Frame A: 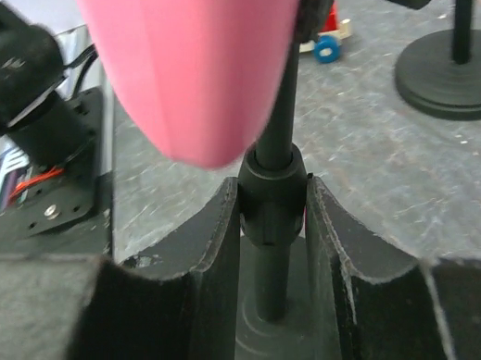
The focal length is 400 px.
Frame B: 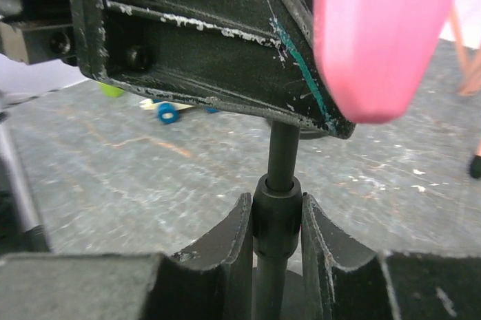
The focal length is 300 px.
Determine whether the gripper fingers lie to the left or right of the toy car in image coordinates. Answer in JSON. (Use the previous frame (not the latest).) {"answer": "left"}
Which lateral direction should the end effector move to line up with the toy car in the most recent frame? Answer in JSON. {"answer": "left"}
